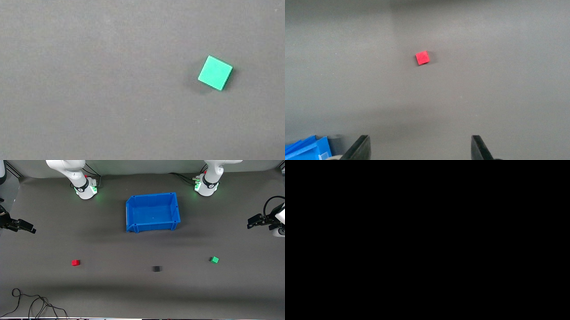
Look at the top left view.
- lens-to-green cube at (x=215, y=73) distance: 0.54 meters.
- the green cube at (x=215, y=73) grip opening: 0.04 meters.
